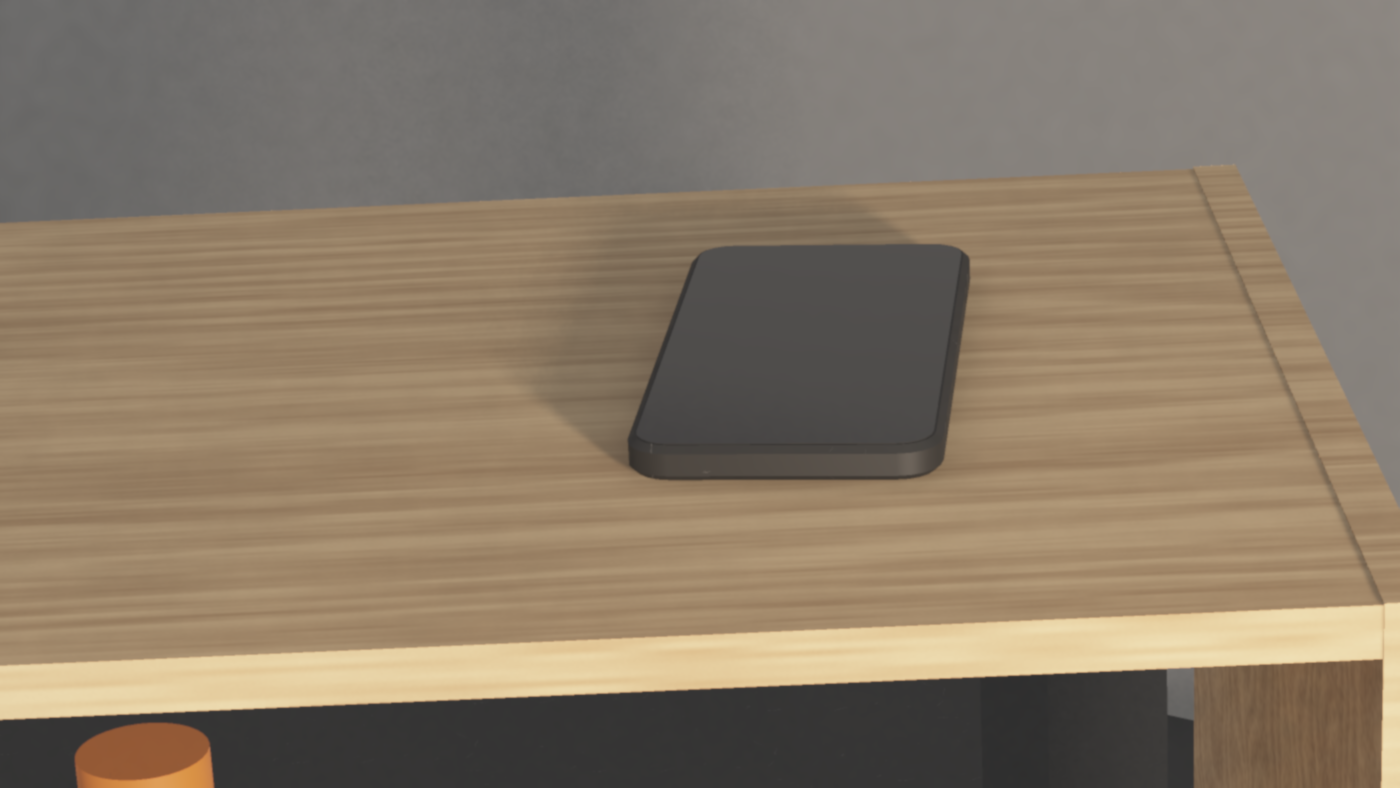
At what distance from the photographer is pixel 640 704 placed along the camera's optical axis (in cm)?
388.3

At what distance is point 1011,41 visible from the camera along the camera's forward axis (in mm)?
3658

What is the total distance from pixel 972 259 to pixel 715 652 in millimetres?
235

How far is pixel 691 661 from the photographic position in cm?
74.0

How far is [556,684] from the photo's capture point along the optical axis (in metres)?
0.741

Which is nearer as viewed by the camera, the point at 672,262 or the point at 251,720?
the point at 672,262

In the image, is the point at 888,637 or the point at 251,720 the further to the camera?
the point at 251,720

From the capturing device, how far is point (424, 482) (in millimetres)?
822

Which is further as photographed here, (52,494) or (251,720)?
(251,720)

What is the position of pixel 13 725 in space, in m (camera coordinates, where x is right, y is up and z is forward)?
(-0.702, -0.339, 3.906)

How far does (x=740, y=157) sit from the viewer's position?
387.9cm

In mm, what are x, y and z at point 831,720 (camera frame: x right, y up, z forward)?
(132, -327, 3826)

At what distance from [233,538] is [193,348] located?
12.5 centimetres

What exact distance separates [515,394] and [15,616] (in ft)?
0.495

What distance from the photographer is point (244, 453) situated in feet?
2.767

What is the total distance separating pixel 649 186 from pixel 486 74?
0.735 feet

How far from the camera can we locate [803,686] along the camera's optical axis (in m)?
3.906
